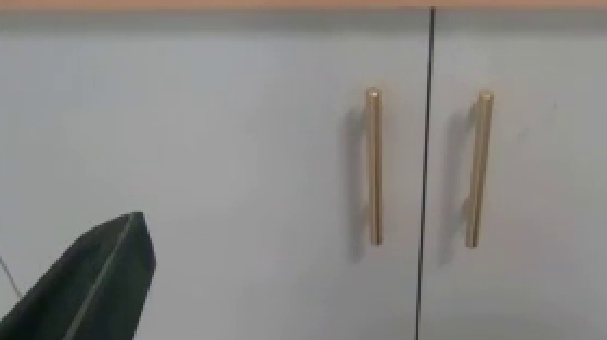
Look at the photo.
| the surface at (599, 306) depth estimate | 64 centimeters |
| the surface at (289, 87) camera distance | 53 centimeters |
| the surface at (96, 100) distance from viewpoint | 56 centimeters |
